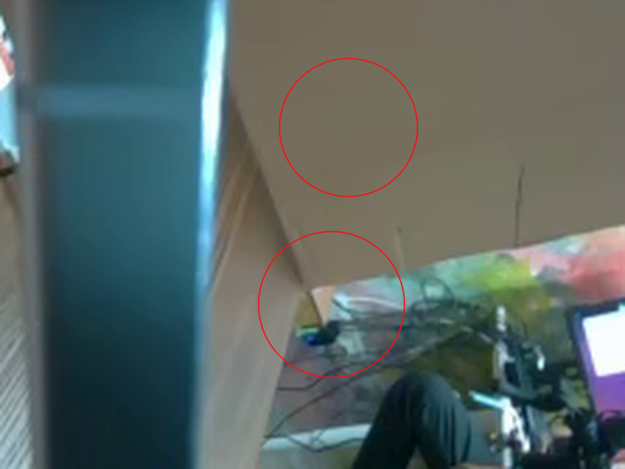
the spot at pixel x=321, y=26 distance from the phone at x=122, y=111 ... 801 mm
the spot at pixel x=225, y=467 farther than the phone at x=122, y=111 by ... 666 mm
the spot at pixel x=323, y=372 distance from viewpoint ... 2667 mm
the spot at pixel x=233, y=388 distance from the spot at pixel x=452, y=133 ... 311 mm
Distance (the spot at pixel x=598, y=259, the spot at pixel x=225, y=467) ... 2115 mm
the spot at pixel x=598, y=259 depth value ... 2658 mm
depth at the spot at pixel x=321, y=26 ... 826 mm
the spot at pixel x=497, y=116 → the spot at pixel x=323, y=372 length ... 1883 mm
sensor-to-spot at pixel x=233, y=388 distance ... 760 mm
